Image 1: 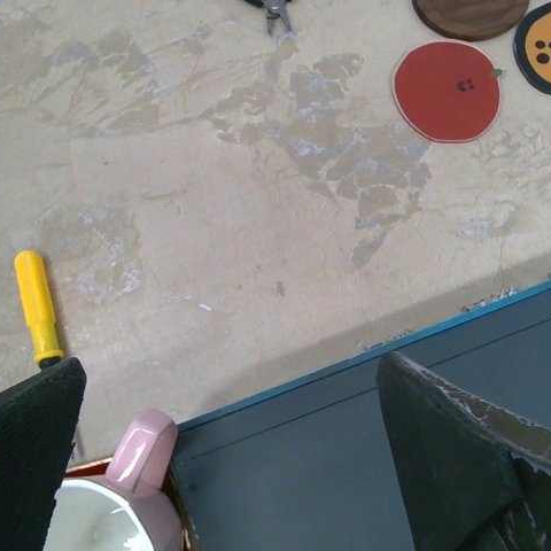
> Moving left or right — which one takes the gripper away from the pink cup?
right
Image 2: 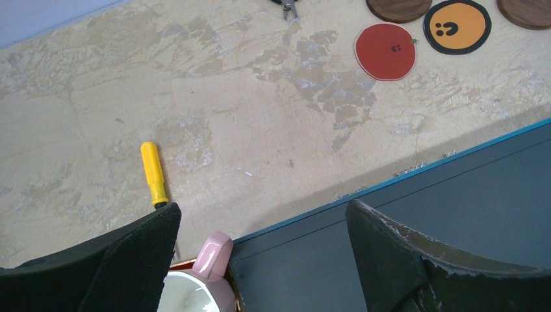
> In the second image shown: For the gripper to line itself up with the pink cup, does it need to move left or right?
left
